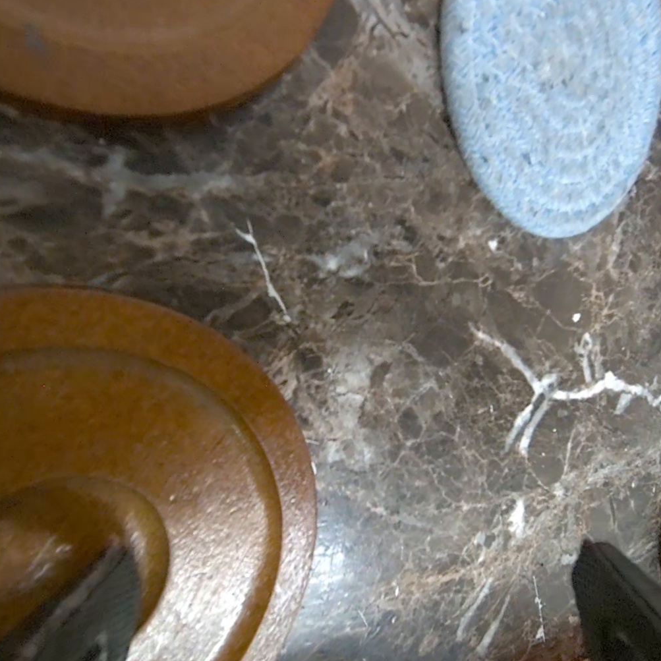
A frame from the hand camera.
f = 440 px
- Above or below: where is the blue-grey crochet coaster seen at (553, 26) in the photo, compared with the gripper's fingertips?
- Above
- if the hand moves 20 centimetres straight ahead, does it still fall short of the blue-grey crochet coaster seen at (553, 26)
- No
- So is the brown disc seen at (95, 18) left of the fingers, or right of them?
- Left
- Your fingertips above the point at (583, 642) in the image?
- Yes
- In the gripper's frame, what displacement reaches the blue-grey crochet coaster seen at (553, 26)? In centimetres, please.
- 6 centimetres right; 10 centimetres up; 10 centimetres forward
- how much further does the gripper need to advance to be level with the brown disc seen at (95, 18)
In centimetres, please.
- 3 centimetres
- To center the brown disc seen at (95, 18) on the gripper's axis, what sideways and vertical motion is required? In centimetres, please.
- 5 centimetres left; 10 centimetres up
